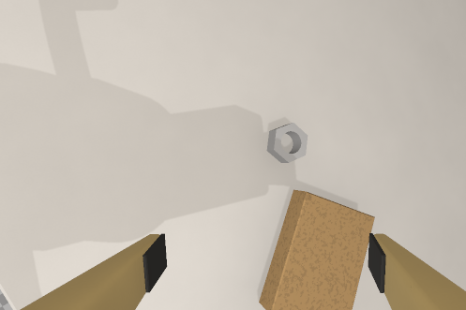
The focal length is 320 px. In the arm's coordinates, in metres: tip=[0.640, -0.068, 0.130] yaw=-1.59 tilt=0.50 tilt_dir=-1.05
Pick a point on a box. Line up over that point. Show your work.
Box: pixel (317, 258)
Spot straight below the gripper: (230, 226)
Offset right in the picture ≈ 0.055 m
Offset up in the picture ≈ -0.023 m
Picture right, in the arm's axes = (cos(yaw), sin(yaw)) = (cos(-1.59), sin(-1.59)) = (-0.019, -1.000)
Picture up, in the arm's axes = (-sin(yaw), cos(yaw)) = (1.000, -0.019)
Move = offset right * picture right + offset up * picture up = 0.055 * (-0.019, -1.000) + (-0.023) * (1.000, -0.019) = (-0.024, -0.055) m
Target = tip + move = (0.640, -0.068) + (-0.024, -0.055) = (0.616, -0.123) m
Length of the move = sqrt((-0.024)^2 + (-0.055)^2) = 0.060 m
Lined up to begin with (within 0.02 m)? 0.060 >= 0.02, so no
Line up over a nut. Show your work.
Nut: pixel (296, 143)
Spot straight below the gripper: (230, 226)
Offset right in the picture ≈ 0.048 m
Offset up in the picture ≈ 0.059 m
Picture right, in the arm's axes = (cos(yaw), sin(yaw)) = (cos(-1.59), sin(-1.59)) = (-0.019, -1.000)
Picture up, in the arm's axes = (-sin(yaw), cos(yaw)) = (1.000, -0.019)
Move = offset right * picture right + offset up * picture up = 0.048 * (-0.019, -1.000) + 0.059 * (1.000, -0.019) = (0.058, -0.049) m
Target = tip + move = (0.640, -0.068) + (0.058, -0.049) = (0.698, -0.117) m
Length of the move = sqrt(0.058^2 + (-0.049)^2) = 0.076 m
Lined up to begin with (within 0.02 m)? 0.076 >= 0.02, so no
